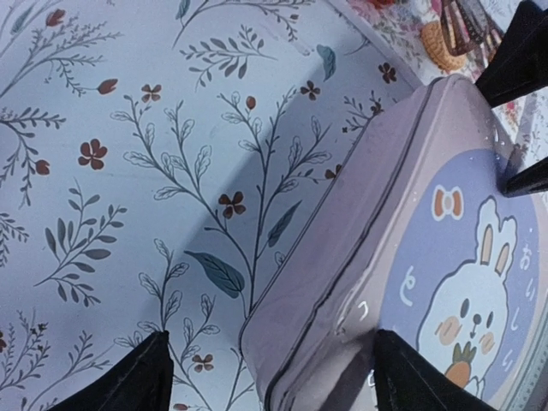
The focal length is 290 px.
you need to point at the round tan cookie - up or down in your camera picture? up
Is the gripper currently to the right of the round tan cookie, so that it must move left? no
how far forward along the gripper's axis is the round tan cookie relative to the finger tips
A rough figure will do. 7 inches
